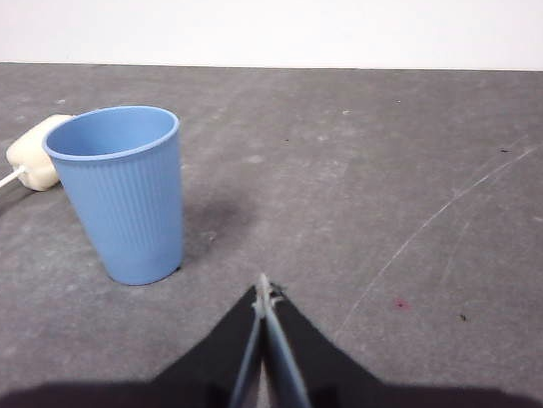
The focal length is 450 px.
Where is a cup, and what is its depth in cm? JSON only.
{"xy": [122, 165], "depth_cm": 25.8}
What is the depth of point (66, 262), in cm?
34.4
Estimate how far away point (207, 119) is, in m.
0.577
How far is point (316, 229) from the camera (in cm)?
36.2
